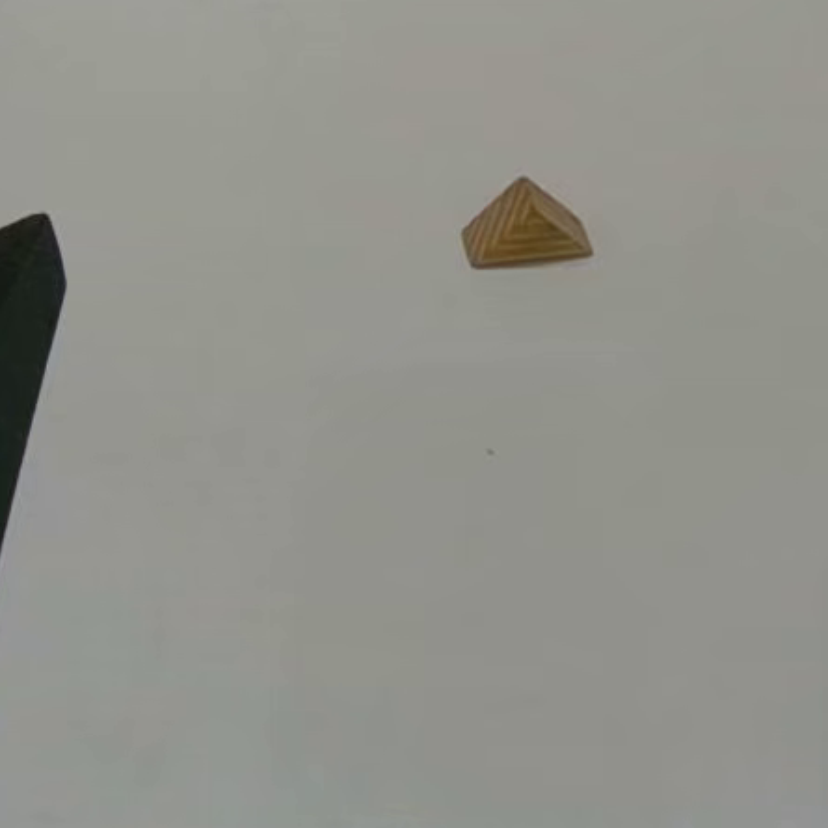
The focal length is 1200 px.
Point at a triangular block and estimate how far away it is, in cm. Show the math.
Position in the image: (527, 231)
Endpoints: (466, 227), (573, 215)
Span in the image = sqrt((573 - 466)^2 + (227 - 215)^2) = 108 px
Physical span: about 4.2 cm
Distance = focal length * physical span / span in the image = 1200 * 4.2 / 108 = 46.7 cm
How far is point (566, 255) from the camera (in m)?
0.46
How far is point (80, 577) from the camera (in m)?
0.35
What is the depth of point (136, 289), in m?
0.46
